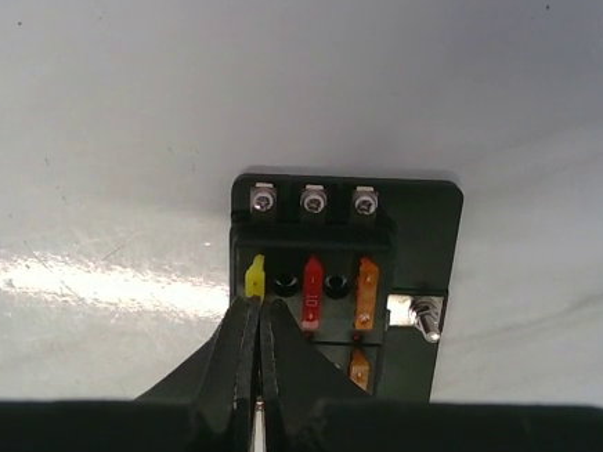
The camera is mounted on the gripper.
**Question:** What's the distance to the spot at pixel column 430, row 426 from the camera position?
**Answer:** It's roughly 0.033m from the lens.

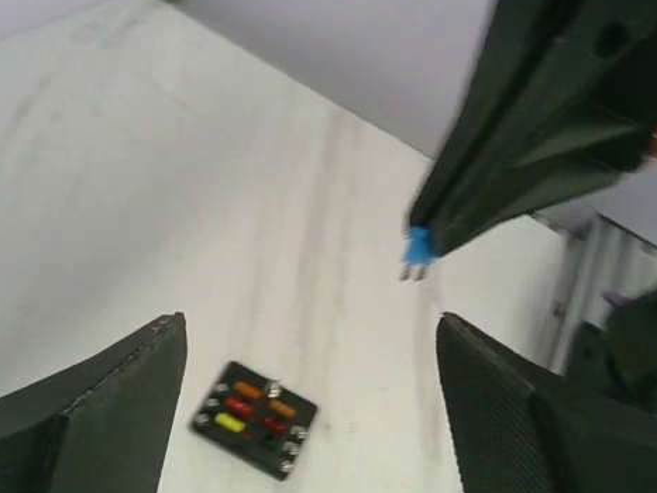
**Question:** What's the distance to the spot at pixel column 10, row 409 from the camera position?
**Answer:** It's roughly 0.085m from the lens.

